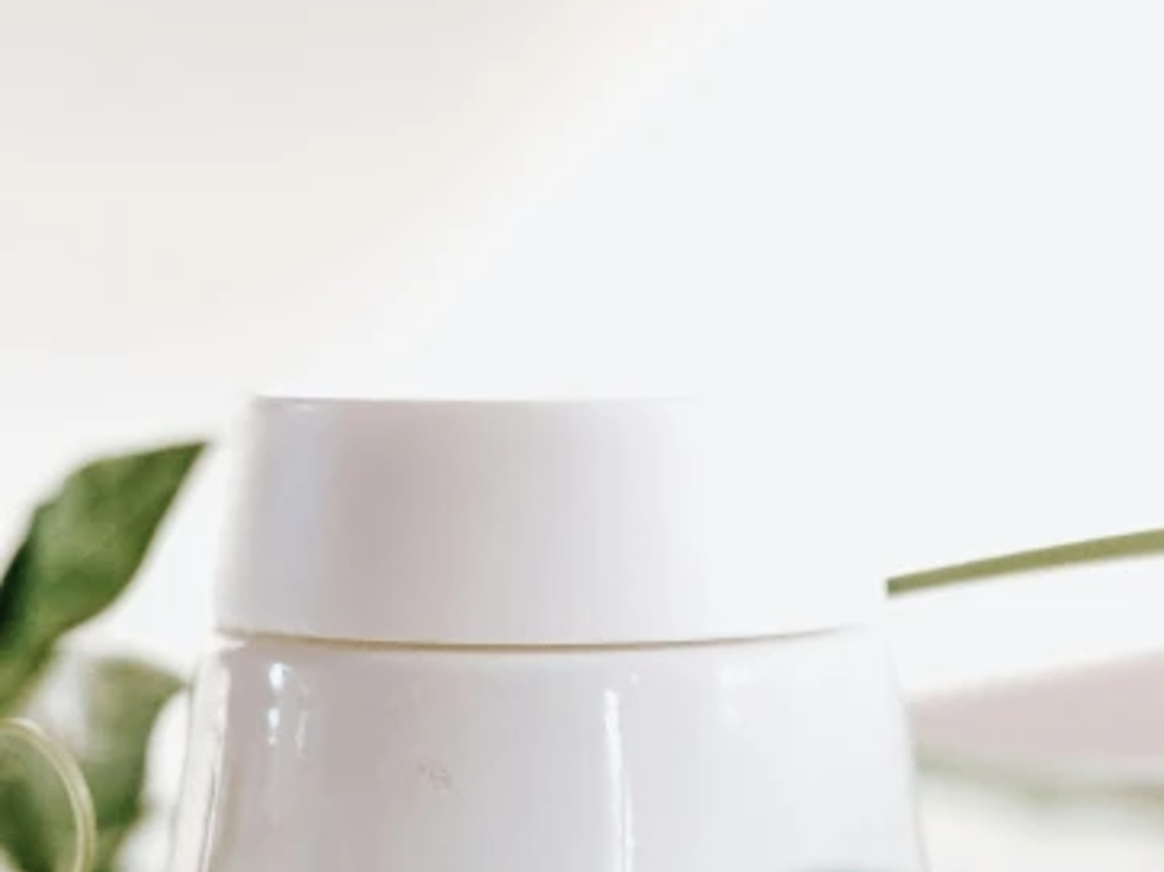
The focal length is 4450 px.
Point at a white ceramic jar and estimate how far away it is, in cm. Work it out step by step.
Position in the image: (530, 732)
Edge pixels: (177, 841), (877, 636)
Size in pixels = sqrt((877 - 177)^2 + (841 - 636)^2) = 729 px
Actual size ≈ 7.0 cm
Distance = focal length * actual size / size in pixels = 4450 * 7.0 / 729 = 42.7 cm
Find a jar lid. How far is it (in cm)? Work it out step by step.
Position in the image: (537, 520)
Edge pixels: (229, 520), (851, 527)
Size in pixels = sqrt((851 - 229)^2 + (527 - 520)^2) = 622 px
Actual size ≈ 6.0 cm
Distance = focal length * actual size / size in pixels = 4450 * 6.0 / 622 = 42.9 cm
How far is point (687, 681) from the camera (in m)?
0.429
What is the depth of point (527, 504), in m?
0.425
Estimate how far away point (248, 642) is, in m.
0.441
